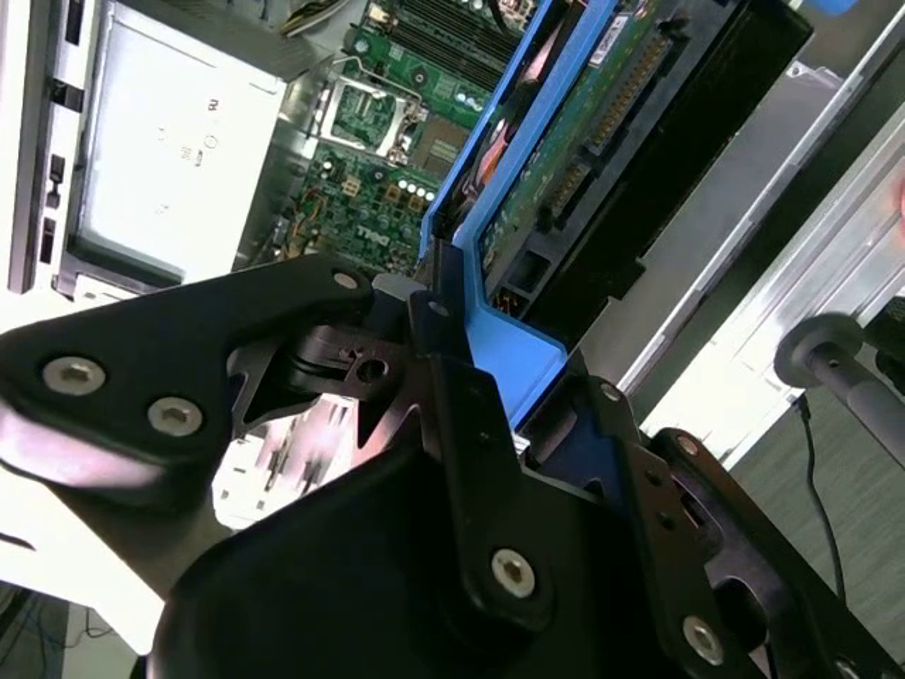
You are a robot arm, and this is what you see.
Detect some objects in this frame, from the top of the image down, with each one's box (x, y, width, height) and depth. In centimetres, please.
green circuit board: [481, 0, 178, 274]; 14.1 cm
green circuit board: [351, 27, 138, 103]; 39.0 cm
green circuit board: [284, 144, 154, 130]; 43.1 cm
gray metal rod: [806, 342, 99, 123]; 46.9 cm

